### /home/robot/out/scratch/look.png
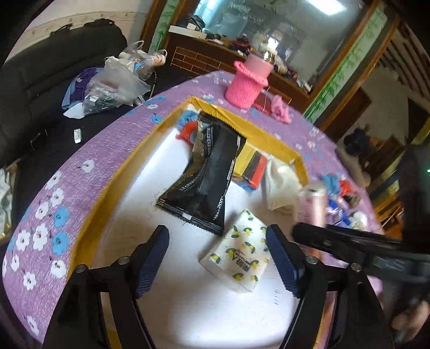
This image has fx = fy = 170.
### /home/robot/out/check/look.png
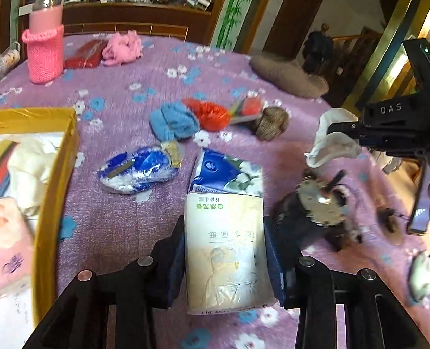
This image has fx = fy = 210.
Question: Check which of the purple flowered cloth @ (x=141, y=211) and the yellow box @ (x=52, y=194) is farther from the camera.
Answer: The purple flowered cloth.

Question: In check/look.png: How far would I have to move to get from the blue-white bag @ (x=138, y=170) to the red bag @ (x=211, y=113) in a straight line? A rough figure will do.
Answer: ~128 mm.

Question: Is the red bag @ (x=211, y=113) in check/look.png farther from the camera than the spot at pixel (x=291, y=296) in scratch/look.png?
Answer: Yep.

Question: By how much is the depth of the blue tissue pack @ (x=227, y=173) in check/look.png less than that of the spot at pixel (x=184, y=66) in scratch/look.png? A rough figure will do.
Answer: 812 mm.

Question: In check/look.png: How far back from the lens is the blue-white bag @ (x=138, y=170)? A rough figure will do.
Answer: ~180 mm.

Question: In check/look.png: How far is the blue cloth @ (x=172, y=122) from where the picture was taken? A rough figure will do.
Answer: ~231 mm.

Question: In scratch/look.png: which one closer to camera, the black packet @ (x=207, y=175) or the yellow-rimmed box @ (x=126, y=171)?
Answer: The yellow-rimmed box.

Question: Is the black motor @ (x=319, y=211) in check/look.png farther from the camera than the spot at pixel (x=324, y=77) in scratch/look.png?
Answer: Nope.

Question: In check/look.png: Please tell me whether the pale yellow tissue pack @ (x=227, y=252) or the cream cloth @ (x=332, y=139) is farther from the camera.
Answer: The cream cloth.

